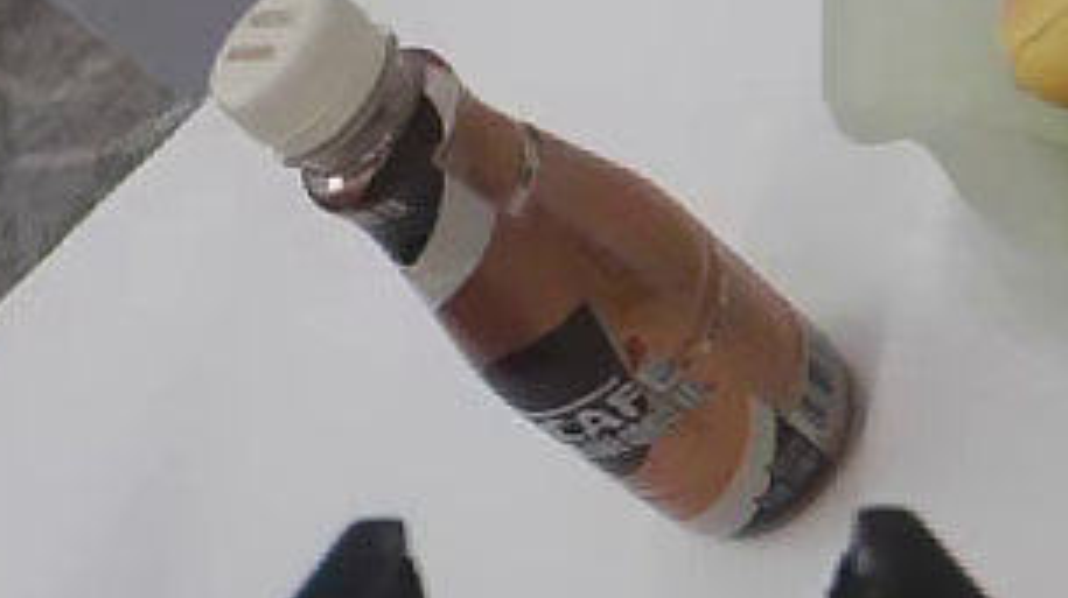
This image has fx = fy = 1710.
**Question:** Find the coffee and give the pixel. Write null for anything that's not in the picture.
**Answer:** (555,305)

